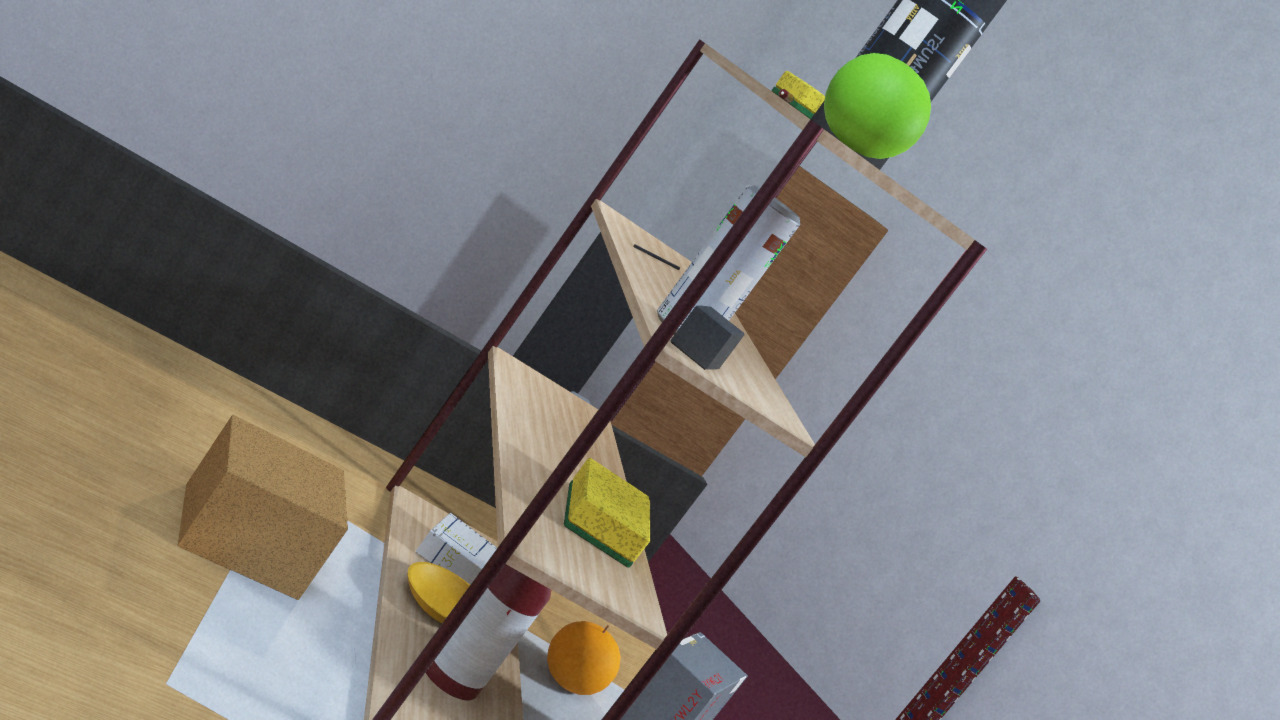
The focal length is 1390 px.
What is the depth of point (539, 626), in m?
1.537
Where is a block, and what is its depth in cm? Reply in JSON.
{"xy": [707, 337], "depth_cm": 108.0}
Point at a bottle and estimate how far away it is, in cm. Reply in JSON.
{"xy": [488, 634], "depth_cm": 125.4}
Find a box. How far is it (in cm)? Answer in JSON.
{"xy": [264, 508], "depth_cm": 122.1}
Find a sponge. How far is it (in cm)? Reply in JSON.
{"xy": [608, 512], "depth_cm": 120.7}
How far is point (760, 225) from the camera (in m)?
1.104
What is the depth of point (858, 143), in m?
1.055
